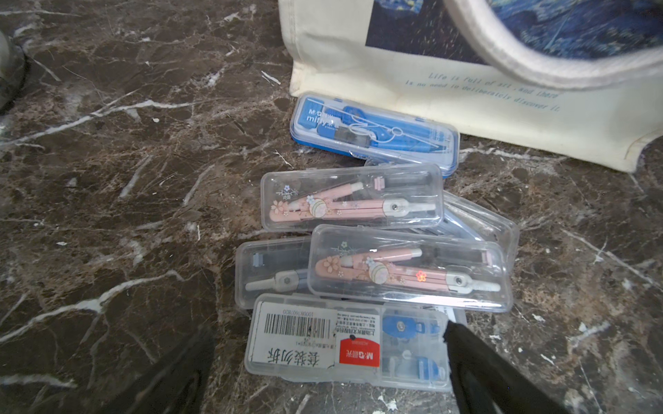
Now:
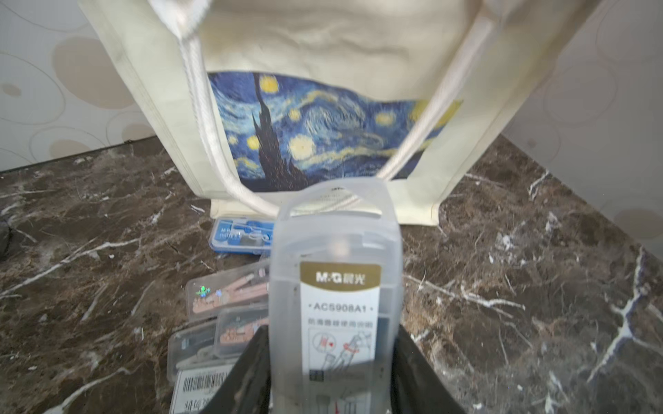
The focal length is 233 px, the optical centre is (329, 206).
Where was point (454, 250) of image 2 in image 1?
[656, 217]
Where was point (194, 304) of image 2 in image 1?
[274, 208]
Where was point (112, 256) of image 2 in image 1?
[156, 120]
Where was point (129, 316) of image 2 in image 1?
[180, 205]
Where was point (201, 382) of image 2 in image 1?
[291, 325]
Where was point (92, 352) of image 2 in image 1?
[134, 241]
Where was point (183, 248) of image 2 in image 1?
[251, 129]
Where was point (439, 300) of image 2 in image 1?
[628, 284]
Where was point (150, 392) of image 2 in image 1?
[210, 312]
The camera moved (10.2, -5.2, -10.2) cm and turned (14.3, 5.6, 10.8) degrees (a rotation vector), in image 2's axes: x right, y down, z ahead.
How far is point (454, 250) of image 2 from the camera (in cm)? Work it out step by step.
Match in image 1: (656, 217)
Lens distortion: small
Corrected for the turn = (656, 217) rotated by (-14.3, -5.6, -10.8) degrees = (601, 218)
Disparity in x = 601 - 454 = 147 px
Pixels from centre = 601 - 329 = 272 px
Depth = (focal length * move right - pixels from centre * move ahead) / disparity = (233 * 10.2 - 272 * (-10.2)) / 147 = (2376.6 - (-2774.4)) / 147 = 5151 / 147 = 35.0 cm
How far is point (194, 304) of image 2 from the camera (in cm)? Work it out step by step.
Match in image 1: (274, 208)
Lens distortion: small
Corrected for the turn = (274, 208) rotated by (-14.3, -5.6, -10.8) degrees = (254, 282)
Disparity in x = 254 - 194 = 60 px
Pixels from centre = 254 - 329 = -75 px
Depth = (focal length * move right - pixels from centre * move ahead) / disparity = (233 * 10.2 - (-75) * (-10.2)) / 60 = (2376.6 - 765) / 60 = 1611.6 / 60 = 26.9 cm
